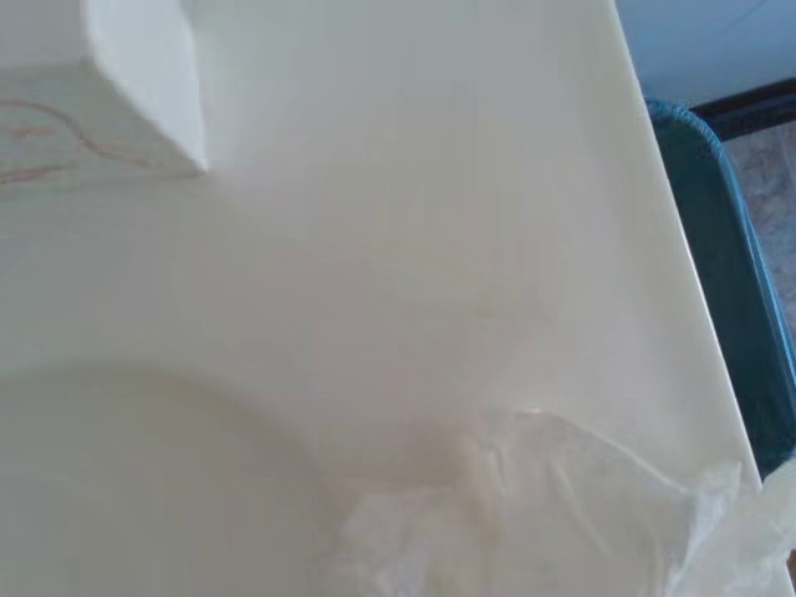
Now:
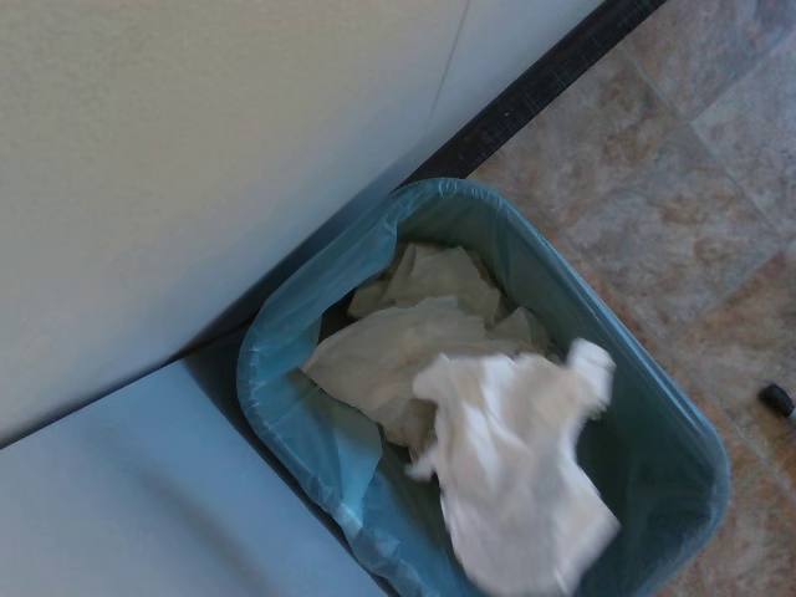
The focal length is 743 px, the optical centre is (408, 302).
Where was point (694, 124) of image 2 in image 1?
out of view
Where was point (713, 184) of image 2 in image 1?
out of view
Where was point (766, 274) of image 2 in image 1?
out of view
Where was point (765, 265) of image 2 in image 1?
out of view
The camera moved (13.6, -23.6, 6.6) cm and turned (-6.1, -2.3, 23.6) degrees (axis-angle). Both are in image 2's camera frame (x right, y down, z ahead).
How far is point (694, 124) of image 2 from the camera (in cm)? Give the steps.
Same point in image 1: out of view, so can't triangulate
Depth ≈ 97.7 cm
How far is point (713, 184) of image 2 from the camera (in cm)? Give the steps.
Same point in image 1: out of view, so can't triangulate
Depth ≈ 98.4 cm
